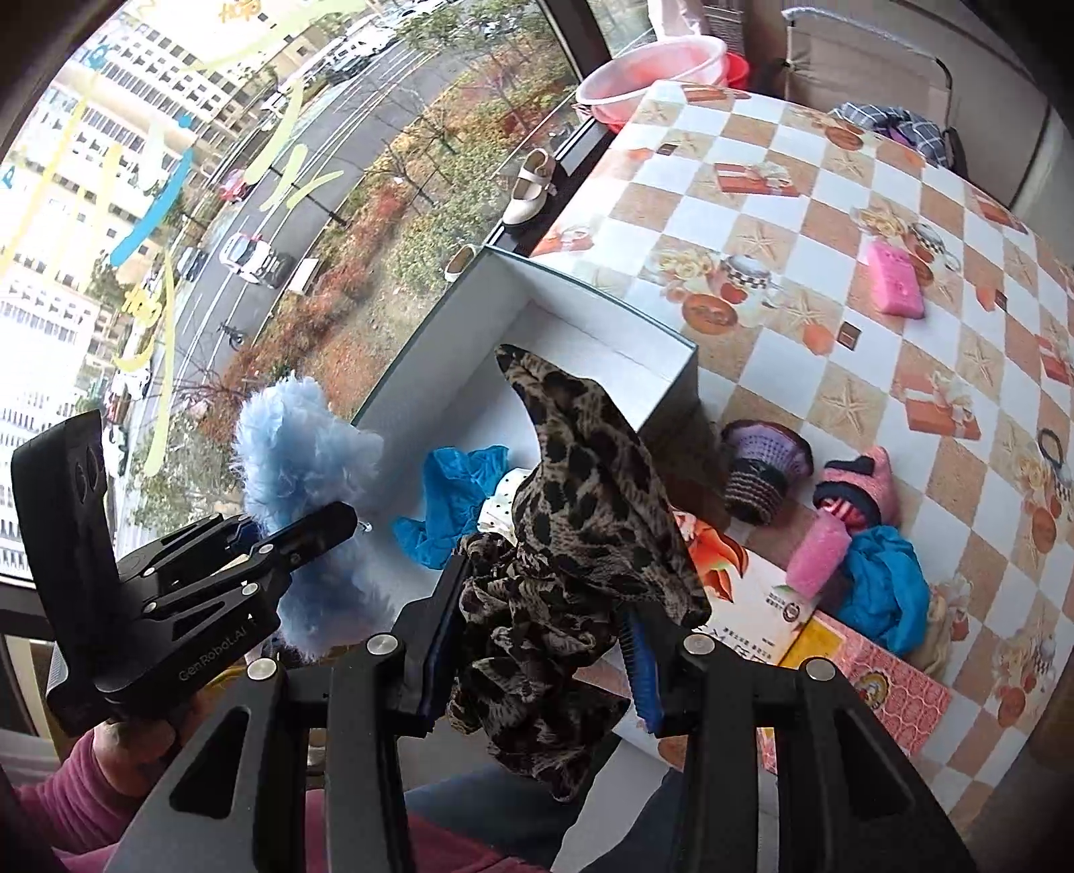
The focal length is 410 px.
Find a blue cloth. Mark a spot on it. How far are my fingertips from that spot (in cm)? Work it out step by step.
Where the fingertips would meet: pixel (545, 573), depth ~ 12.9 cm
Blue cloth: pixel (456, 480), depth ~ 36.4 cm
Forward = object depth - fingertip depth = 36.4 - 12.9 = 23.5 cm
Right of the fingertips ~ -7.7 cm
Down from the fingertips ~ -1.8 cm
Total distance = sqrt(forward**2 + right**2 + down**2) = sqrt(23.5**2 + (-7.7)**2 + (-1.8)**2) = 24.8 cm
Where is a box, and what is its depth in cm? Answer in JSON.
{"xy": [445, 392], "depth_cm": 39.8}
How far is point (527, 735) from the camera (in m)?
0.092
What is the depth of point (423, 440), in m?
0.416
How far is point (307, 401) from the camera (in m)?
0.166
